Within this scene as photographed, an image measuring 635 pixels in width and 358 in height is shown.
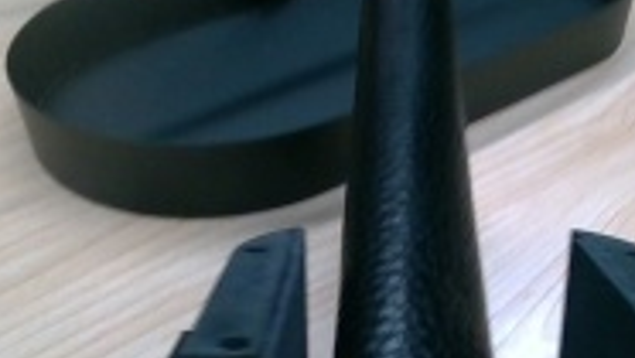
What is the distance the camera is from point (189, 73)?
0.337 metres

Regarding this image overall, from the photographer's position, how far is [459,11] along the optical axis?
1.266ft

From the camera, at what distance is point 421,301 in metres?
0.092

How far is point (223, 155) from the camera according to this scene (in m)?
0.240

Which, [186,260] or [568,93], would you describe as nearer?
[186,260]

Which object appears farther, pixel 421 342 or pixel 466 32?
pixel 466 32

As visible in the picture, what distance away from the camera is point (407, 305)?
0.301 feet

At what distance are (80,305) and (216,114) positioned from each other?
11.1 cm

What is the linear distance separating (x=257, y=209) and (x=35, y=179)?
84 millimetres

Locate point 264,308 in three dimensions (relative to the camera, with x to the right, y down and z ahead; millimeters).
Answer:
(-5, 14, 78)

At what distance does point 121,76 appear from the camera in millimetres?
334

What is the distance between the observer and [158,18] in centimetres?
36.4

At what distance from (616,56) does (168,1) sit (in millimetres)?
211

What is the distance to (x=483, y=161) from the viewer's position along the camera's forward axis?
0.911 feet

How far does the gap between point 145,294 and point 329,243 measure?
0.198ft

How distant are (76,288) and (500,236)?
0.135 meters

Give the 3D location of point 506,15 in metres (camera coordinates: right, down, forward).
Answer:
(0.097, -0.083, 0.381)

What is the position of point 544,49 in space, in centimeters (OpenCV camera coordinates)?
(9.3, -5.2, 30.2)

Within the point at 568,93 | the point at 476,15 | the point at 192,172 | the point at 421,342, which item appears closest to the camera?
the point at 421,342

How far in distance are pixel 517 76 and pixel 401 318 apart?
22.9 centimetres

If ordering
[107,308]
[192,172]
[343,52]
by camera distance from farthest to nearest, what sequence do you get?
[343,52]
[192,172]
[107,308]

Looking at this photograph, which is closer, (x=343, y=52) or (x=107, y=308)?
(x=107, y=308)

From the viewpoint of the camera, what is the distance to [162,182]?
246 millimetres
